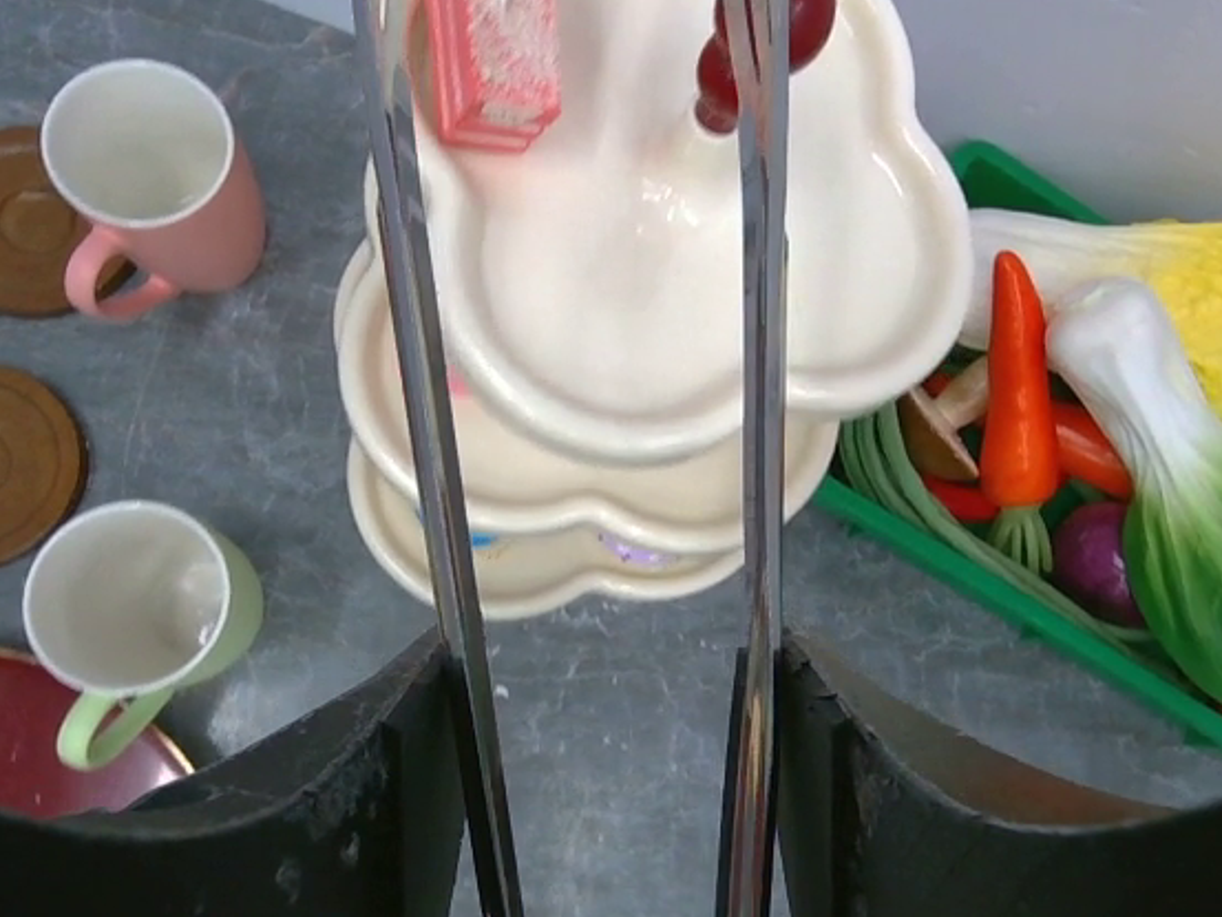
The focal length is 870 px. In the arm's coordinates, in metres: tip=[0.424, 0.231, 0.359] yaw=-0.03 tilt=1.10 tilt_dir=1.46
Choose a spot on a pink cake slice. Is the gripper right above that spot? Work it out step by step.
Pink cake slice: pixel (491, 38)
Going straight down, the gripper lands at: (524, 686)
Error right in the image ~ -0.025 m
Error up in the image ~ 0.160 m
Image right, in the arm's axes = (cos(yaw), sin(yaw)) = (cos(-0.03), sin(-0.03)) = (1.000, -0.030)
Image up, in the arm's axes = (-sin(yaw), cos(yaw)) = (0.030, 1.000)
Move = error right * image right + error up * image up = -0.025 * (1.000, -0.030) + 0.160 * (0.030, 1.000) = (-0.020, 0.161) m
Target = tip + move = (0.424, 0.231) + (-0.020, 0.161) = (0.404, 0.392) m
Length of the move = sqrt((-0.020)**2 + 0.161**2) = 0.162 m
Lined up (within 0.02 m)? 0.162 >= 0.02, so no
